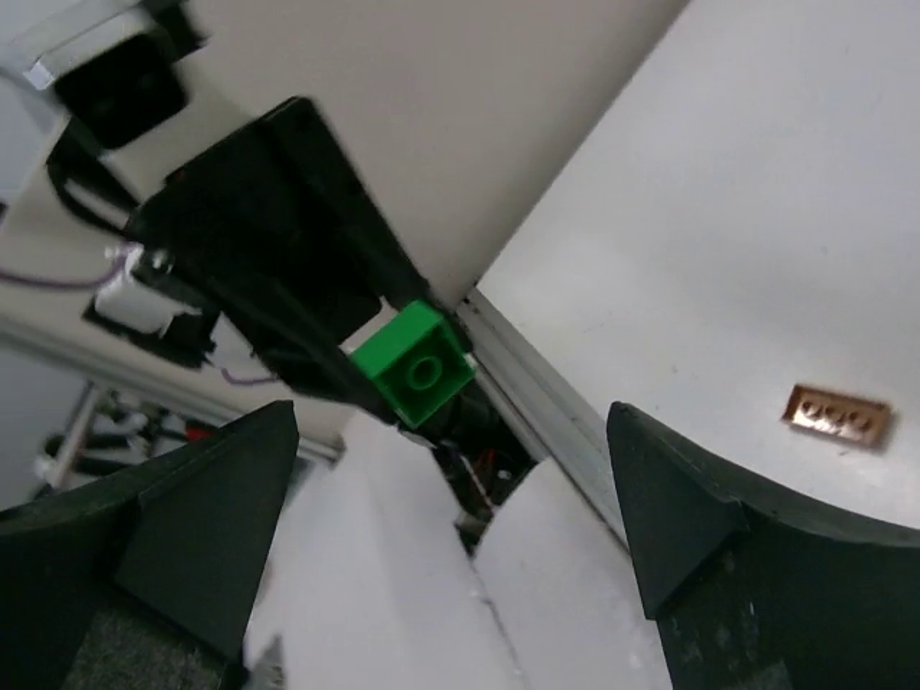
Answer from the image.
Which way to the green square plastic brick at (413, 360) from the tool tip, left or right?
left

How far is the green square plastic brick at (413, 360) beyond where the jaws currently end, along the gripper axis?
approximately 4.0 cm

